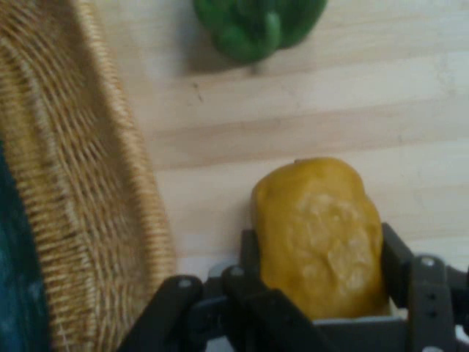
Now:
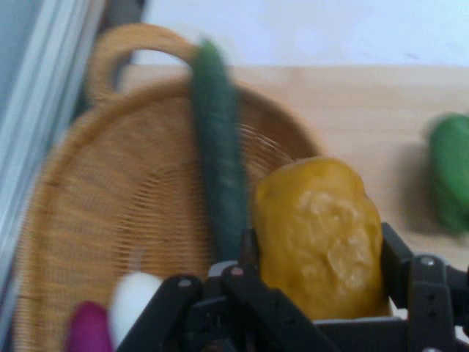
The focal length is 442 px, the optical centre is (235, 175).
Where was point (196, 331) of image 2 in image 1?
moved
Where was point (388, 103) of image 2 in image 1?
out of view
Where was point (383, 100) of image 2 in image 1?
out of view
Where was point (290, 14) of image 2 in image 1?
out of view
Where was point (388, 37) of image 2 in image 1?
out of view
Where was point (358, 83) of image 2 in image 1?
out of view
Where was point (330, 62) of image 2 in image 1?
out of view
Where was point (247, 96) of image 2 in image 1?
out of view
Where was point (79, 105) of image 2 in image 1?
out of view
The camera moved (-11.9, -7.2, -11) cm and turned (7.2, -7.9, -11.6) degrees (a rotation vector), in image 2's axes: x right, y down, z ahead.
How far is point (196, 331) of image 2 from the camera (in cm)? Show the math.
Match in image 1: it moved, so can't triangulate
Estimated depth ≈ 12.5 cm
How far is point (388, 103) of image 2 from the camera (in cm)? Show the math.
Match in image 1: out of view, so can't triangulate
Estimated depth ≈ 40.2 cm
